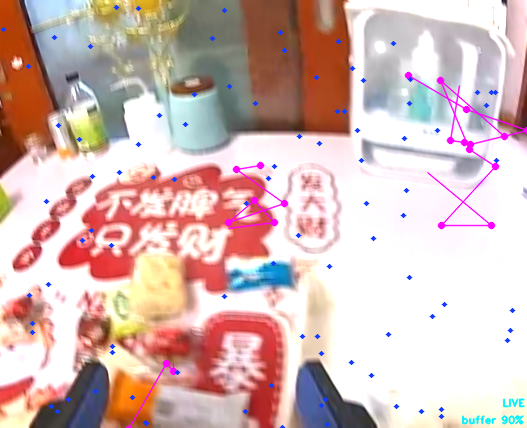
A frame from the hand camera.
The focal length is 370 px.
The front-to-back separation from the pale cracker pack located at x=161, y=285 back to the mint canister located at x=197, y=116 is 27.0 centimeters.
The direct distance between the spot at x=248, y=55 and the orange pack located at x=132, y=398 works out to 67.3 centimeters.
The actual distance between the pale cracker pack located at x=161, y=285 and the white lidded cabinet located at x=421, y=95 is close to 48.9 centimeters.
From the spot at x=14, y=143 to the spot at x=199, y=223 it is 161.4 centimeters.
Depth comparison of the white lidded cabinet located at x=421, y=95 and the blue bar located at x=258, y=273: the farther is the white lidded cabinet.
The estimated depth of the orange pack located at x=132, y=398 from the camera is 28.3 centimeters.
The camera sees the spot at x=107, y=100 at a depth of 77.6 centimeters.
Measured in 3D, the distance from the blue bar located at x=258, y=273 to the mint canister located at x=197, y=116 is 36.9 centimeters.
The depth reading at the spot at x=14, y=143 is 157.6 centimeters.
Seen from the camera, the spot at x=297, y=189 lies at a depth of 59.9 centimeters.
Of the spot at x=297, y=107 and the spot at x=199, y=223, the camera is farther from the spot at x=297, y=107.
